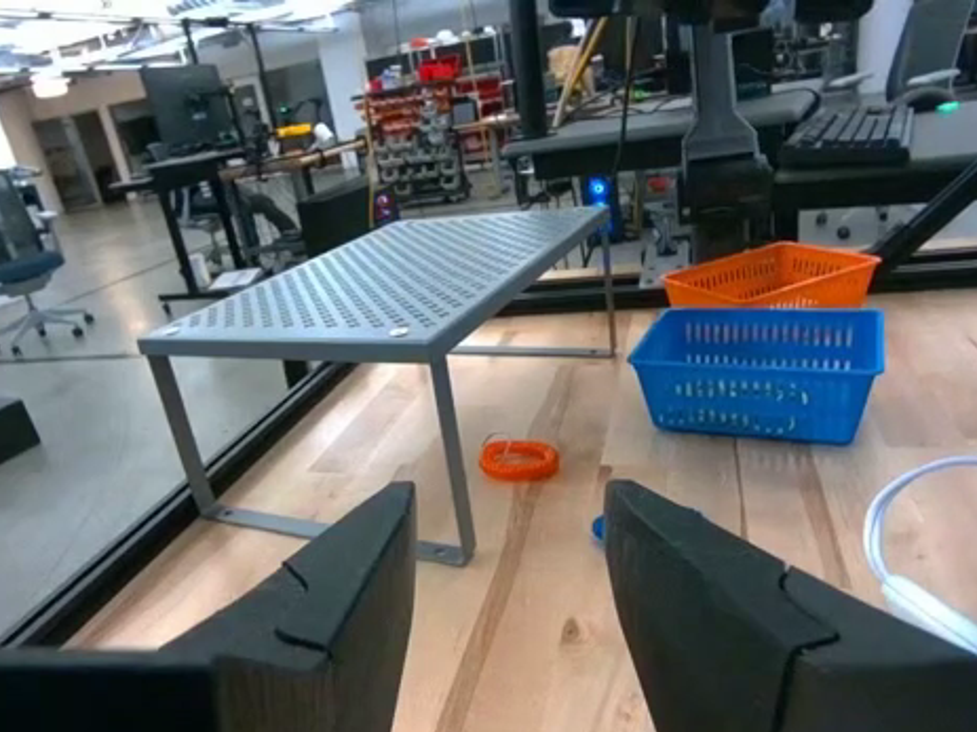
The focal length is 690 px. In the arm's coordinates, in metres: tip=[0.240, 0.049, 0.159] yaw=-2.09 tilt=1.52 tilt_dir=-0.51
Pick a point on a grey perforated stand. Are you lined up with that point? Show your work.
Grey perforated stand: at (382, 304)
Where the gripper would land if lowered straight down: below the image
Gap right in the image ≈ -0.062 m
Gap up in the image ≈ 0.302 m
Image right, in the arm's axes = (cos(yaw), sin(yaw)) = (cos(-2.09), sin(-2.09)) = (-0.496, -0.868)
Image up, in the arm's axes = (-sin(yaw), cos(yaw)) = (0.868, -0.496)
Move = gap right × image right + gap up × image up = -0.062 × (-0.496, -0.868) + 0.302 × (0.868, -0.496) = (0.293, -0.096) m
New position = tip + move = (0.240, 0.049) + (0.293, -0.096) = (0.533, -0.047) m
Distance to move = √(0.293² + (-0.096)²) = 0.308 m
Lined up (within 0.02 m)? 0.308 ≥ 0.02, so no
